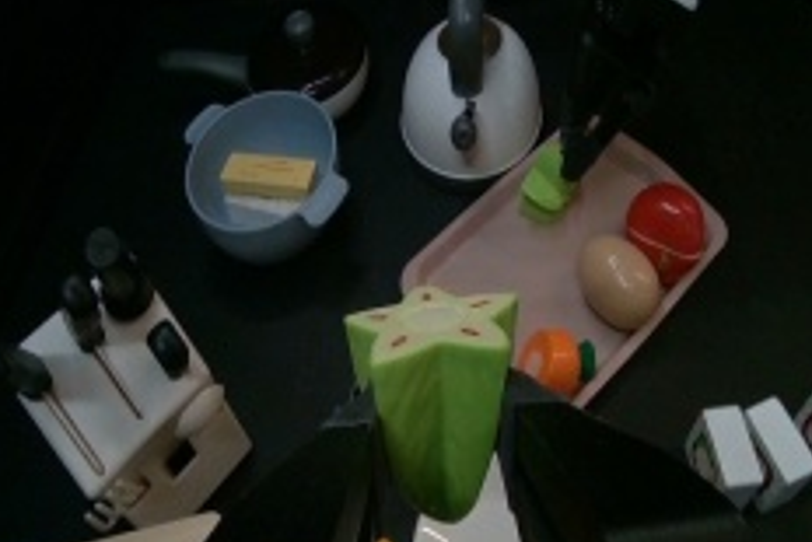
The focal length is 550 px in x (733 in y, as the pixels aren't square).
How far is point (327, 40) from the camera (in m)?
0.497
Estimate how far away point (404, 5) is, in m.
0.580
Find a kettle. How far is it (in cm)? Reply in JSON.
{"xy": [470, 110], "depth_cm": 41.4}
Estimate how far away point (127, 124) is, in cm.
53.0
